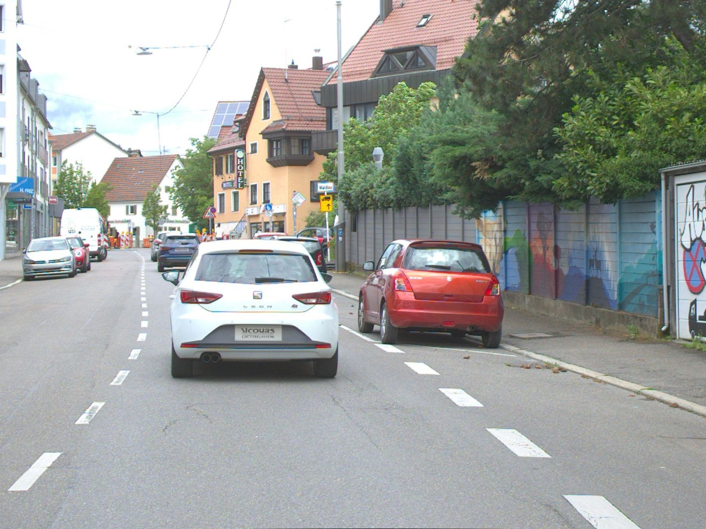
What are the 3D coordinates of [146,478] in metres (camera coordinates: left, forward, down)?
(1.30, 9.57, 1.34)

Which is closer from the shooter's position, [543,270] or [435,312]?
[435,312]

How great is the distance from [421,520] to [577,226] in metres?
18.4

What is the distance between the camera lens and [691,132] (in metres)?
20.8

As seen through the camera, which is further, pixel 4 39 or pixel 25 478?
pixel 4 39

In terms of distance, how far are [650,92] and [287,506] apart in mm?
13940

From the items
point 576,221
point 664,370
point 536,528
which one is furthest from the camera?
point 576,221

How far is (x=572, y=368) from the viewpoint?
1813cm

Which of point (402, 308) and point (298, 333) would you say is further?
point (402, 308)

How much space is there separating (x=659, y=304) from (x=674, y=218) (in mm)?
1443

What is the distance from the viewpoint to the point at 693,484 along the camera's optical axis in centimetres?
972

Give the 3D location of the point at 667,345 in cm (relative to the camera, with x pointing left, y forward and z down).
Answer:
(-432, 2068, 110)

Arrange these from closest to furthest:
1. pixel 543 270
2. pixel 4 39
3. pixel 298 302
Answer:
pixel 298 302
pixel 543 270
pixel 4 39

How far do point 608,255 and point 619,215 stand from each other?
0.83 metres

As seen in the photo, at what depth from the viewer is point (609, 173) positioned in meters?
21.8

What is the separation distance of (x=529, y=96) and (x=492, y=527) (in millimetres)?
15860

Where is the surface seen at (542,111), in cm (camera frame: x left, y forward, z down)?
(-323, 2571, -258)

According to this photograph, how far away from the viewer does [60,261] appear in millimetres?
52055

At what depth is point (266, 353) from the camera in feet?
48.0

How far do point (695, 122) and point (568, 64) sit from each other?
269 centimetres

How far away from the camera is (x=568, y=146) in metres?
24.8

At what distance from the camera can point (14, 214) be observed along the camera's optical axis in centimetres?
7553

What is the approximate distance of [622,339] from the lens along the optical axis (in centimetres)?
2168
